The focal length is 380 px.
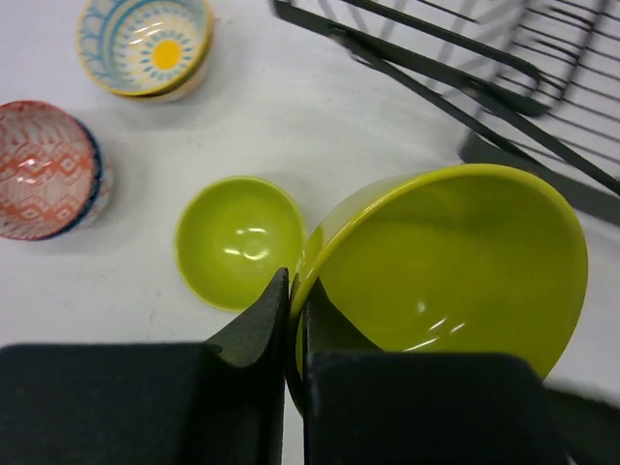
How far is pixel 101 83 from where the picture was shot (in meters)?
0.327

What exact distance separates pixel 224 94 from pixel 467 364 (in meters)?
0.403

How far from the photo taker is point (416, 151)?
1.208 feet

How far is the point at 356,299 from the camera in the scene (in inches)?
6.96

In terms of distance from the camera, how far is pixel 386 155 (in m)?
0.370

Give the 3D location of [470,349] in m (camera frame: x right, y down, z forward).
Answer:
(0.069, 0.051, 0.168)

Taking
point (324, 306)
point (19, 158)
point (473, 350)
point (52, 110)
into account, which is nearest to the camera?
point (324, 306)

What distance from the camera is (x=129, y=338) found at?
0.366m

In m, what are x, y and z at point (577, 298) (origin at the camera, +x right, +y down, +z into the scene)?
(0.096, 0.023, 0.137)

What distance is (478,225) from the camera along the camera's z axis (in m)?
0.164

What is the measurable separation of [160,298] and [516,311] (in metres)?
0.318

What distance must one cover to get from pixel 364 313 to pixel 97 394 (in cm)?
15.1

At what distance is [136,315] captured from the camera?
1.206ft

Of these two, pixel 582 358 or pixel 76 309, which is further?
pixel 76 309

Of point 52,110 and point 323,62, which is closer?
point 52,110

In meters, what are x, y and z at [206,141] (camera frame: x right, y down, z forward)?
(-0.111, -0.096, 0.384)

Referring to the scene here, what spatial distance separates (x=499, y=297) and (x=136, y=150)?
0.367 m

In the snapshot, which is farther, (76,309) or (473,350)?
(76,309)

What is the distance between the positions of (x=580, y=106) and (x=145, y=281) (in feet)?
1.494

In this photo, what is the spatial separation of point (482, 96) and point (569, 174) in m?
0.173

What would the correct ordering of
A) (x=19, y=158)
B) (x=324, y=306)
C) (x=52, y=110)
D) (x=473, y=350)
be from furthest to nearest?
(x=19, y=158), (x=52, y=110), (x=473, y=350), (x=324, y=306)

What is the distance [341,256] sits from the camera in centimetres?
17.4

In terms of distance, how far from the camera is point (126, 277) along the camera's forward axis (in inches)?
14.69
